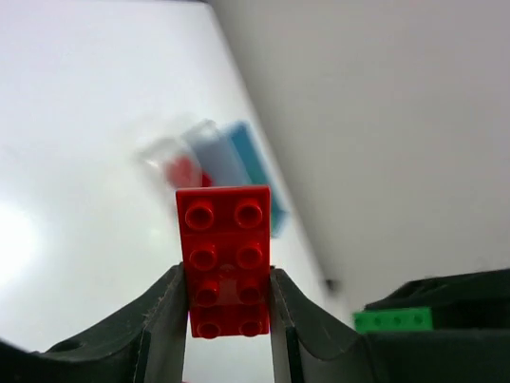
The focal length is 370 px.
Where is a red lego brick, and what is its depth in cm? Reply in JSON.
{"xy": [223, 257], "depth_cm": 13.9}
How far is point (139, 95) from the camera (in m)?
0.470
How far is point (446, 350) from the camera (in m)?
0.033
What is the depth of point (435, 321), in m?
0.306
